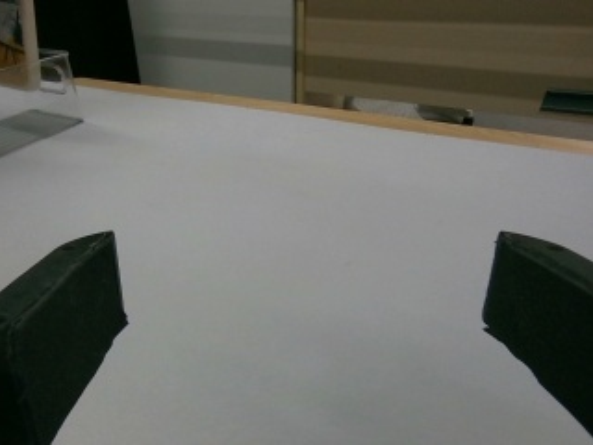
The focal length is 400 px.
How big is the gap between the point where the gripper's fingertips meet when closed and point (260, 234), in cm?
15.4

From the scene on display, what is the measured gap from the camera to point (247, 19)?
1.461 meters

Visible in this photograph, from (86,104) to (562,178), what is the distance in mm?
509

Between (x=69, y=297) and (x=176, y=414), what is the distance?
0.114m

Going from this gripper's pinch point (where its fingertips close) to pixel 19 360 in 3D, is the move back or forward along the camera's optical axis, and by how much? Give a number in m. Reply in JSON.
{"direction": "back", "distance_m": 0.058}

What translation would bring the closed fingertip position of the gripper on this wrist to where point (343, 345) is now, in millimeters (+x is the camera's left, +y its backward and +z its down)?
(-22, -80, 52)

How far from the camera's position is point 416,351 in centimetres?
19.0

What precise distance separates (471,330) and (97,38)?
5.199 feet

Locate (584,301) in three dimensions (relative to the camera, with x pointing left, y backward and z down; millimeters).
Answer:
(-50, -74, 14)

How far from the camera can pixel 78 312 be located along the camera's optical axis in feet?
0.234

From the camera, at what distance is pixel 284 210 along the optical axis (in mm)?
289

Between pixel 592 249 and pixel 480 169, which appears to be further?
pixel 480 169

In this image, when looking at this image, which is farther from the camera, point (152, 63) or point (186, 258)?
point (152, 63)

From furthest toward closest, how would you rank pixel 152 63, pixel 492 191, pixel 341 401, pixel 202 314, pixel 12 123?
pixel 152 63
pixel 12 123
pixel 492 191
pixel 202 314
pixel 341 401

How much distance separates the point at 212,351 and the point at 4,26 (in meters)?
0.389

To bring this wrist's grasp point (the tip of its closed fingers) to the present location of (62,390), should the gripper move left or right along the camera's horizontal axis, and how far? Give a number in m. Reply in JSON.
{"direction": "left", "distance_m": 0.041}

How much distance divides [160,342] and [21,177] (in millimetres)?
239

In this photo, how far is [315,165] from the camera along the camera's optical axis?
0.346 meters

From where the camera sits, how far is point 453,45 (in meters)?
1.292

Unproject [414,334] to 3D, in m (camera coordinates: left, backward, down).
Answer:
(-0.056, -0.199, 0.054)

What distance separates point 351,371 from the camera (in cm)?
18.1

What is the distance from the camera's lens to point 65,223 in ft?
0.886

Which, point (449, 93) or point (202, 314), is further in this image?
point (449, 93)

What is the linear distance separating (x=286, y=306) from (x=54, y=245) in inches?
6.27

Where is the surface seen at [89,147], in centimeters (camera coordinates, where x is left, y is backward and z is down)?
(20.2, -37.9, -7.3)

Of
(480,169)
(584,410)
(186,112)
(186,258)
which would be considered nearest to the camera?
(584,410)

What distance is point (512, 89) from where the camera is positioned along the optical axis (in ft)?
4.282
